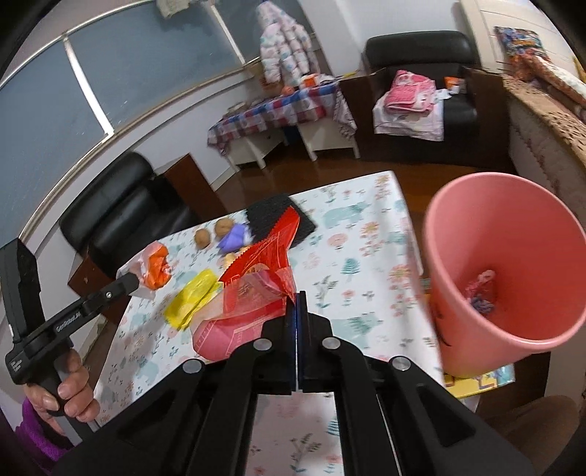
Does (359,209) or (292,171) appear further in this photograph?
(292,171)

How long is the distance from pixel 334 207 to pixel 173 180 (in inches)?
37.21

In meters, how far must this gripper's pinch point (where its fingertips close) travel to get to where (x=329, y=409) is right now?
0.107

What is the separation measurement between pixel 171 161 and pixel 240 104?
43.17 inches

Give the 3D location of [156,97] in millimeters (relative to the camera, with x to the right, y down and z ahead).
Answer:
(-1115, -1168, 1295)

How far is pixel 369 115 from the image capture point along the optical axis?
3.444ft

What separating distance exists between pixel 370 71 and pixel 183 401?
1610 mm

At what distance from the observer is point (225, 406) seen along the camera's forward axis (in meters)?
0.048

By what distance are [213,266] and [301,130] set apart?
137.5cm

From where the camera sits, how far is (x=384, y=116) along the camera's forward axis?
0.972 m

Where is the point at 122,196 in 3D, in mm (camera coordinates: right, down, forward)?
(-1120, -295, 1138)

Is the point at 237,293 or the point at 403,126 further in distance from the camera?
the point at 403,126

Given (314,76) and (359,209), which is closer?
(359,209)

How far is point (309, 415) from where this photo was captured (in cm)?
14.8

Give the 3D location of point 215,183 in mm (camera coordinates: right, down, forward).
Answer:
(-745, -547, 1993)

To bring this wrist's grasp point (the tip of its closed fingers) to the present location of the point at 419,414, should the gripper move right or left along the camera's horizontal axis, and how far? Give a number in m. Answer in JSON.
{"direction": "right", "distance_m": 0.033}

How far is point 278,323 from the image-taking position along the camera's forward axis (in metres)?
0.095

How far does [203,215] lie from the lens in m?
1.129

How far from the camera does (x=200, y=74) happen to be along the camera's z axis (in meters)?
1.535

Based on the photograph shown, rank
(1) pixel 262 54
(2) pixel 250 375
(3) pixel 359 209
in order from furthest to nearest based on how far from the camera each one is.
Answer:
1. (1) pixel 262 54
2. (3) pixel 359 209
3. (2) pixel 250 375

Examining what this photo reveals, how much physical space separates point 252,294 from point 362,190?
24.9 centimetres

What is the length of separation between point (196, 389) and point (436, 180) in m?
1.242

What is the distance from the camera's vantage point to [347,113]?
1.106 meters

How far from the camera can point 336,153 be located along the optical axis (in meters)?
1.557

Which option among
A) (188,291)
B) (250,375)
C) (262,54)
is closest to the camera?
(250,375)

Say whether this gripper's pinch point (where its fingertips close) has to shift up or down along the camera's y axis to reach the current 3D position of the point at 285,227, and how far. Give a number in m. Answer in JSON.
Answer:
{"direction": "up", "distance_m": 0.045}

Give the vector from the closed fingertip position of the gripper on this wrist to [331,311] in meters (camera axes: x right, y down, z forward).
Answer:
(0.036, 0.034, 0.088)
